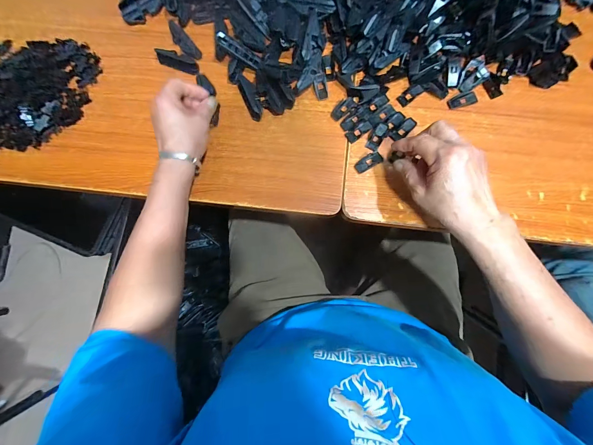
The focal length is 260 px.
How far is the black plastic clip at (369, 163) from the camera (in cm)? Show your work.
Edges: (355, 169), (381, 154)
Real size ~ 4.3 cm
Size in the image = sqrt((381 - 355)**2 + (169 - 154)**2) = 30 px
Depth = focal length * real size / size in the image = 260 * 4.3 / 30 = 37.3 cm
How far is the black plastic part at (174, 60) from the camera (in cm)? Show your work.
Edges: (155, 52), (198, 68)
Real size ~ 7.4 cm
Size in the image = sqrt((198 - 155)**2 + (68 - 52)**2) = 46 px
Depth = focal length * real size / size in the image = 260 * 7.4 / 46 = 41.8 cm
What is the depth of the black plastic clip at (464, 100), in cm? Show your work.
Edges: (447, 104), (476, 95)
Real size ~ 4.6 cm
Size in the image = sqrt((476 - 447)**2 + (104 - 95)**2) = 30 px
Depth = focal length * real size / size in the image = 260 * 4.6 / 30 = 39.9 cm
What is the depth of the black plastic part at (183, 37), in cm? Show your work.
Edges: (168, 21), (198, 60)
Real size ~ 7.8 cm
Size in the image = sqrt((198 - 168)**2 + (60 - 21)**2) = 49 px
Depth = focal length * real size / size in the image = 260 * 7.8 / 49 = 41.4 cm
